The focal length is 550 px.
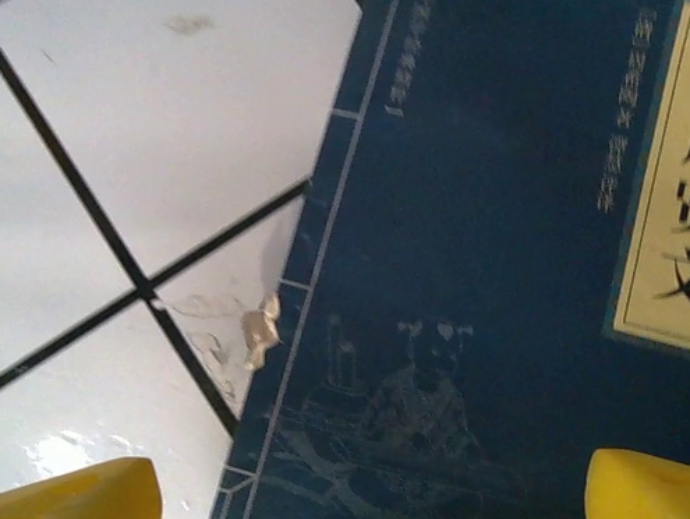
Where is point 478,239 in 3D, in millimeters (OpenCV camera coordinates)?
(35, -5, 142)

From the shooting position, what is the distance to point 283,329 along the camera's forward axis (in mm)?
142

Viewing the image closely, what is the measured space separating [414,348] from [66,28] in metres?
0.138

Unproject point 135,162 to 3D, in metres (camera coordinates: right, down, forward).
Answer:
(-0.060, -0.028, 0.159)

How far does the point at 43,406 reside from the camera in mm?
147

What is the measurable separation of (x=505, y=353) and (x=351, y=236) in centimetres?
4.9

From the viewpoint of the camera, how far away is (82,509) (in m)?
0.072

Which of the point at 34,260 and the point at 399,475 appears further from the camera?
the point at 34,260

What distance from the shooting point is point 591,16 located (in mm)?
151

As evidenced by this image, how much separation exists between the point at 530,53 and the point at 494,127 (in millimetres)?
23

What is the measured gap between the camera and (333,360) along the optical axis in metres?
0.139

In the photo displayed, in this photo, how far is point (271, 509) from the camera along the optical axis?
0.132 metres

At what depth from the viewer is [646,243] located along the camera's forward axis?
13.9 cm

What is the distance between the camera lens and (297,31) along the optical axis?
0.168 meters

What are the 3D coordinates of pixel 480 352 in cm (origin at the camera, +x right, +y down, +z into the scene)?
(3.4, 2.3, 13.7)

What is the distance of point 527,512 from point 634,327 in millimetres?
53

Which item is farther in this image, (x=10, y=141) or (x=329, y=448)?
(x=10, y=141)

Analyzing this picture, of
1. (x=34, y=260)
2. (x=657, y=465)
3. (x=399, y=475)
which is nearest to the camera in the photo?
(x=657, y=465)

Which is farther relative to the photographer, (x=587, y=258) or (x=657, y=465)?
(x=587, y=258)

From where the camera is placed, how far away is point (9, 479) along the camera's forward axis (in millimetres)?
143

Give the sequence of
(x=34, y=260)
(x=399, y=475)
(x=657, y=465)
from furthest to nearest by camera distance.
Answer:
(x=34, y=260) > (x=399, y=475) > (x=657, y=465)

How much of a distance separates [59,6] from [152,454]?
0.134 meters

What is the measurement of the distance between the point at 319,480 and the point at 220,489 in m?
0.025
